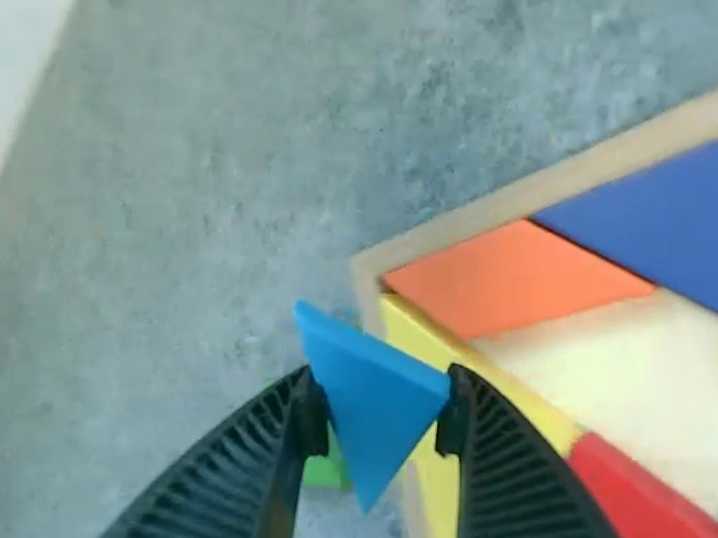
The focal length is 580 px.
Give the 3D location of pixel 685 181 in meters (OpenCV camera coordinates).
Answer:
(0.066, -0.018, 0.115)

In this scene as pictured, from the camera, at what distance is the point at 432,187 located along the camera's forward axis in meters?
0.170

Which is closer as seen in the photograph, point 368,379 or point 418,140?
point 368,379

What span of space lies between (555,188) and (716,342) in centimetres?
4.7

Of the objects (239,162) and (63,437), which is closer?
(239,162)

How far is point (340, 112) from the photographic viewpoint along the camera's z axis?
0.651 ft

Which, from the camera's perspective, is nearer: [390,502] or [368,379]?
[368,379]

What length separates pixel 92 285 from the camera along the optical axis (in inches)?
13.87

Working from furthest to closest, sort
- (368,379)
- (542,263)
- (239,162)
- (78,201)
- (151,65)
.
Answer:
(78,201) → (151,65) → (239,162) → (542,263) → (368,379)

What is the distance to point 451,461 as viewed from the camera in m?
0.155

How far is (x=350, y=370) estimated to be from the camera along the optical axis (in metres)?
0.116

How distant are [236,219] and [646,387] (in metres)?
0.171

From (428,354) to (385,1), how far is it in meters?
0.112

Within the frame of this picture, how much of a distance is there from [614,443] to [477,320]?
43mm

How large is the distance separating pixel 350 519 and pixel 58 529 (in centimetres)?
30.3

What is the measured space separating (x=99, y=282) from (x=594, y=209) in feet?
0.982

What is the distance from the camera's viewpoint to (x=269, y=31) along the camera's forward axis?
0.227m

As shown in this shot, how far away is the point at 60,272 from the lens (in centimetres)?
39.1

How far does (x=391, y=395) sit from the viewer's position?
115 mm

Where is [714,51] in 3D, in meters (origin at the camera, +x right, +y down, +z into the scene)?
(0.074, -0.045, 0.118)

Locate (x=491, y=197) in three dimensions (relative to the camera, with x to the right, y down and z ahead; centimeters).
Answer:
(3.4, -1.8, 14.8)

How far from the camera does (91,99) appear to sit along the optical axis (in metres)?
0.351

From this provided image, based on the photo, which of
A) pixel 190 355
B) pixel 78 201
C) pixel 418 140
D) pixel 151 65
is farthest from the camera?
pixel 78 201
